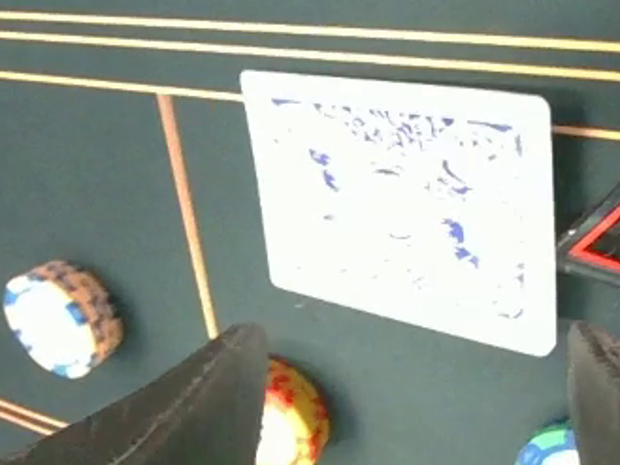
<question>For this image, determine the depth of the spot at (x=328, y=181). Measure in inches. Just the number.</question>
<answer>8.5</answer>
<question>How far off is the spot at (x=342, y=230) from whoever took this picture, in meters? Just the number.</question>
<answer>0.220</answer>
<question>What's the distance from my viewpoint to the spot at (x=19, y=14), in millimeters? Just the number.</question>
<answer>258</answer>
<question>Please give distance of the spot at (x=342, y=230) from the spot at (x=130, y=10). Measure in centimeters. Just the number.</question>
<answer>8.4</answer>
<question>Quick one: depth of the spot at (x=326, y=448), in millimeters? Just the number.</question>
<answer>268</answer>
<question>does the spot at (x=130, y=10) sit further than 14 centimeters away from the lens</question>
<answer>yes</answer>
